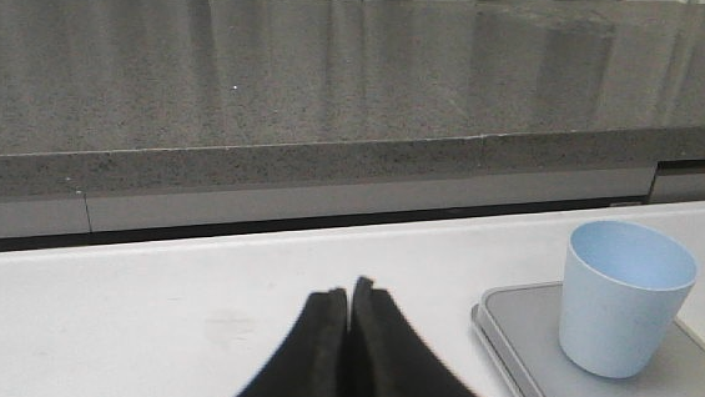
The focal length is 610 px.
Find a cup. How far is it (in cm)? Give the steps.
Position in the image: (614, 285)
Endpoints: (605, 376), (640, 224)
Apparent size = √((640 - 605)² + (376 - 224)²) = 156 px
Physical size ≈ 10.0 cm
Distance = focal length × physical size / apparent size = 610 × 10.0 / 156 = 39.1 cm
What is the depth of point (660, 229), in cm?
63.8
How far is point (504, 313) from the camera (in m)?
0.45
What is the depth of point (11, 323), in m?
0.48
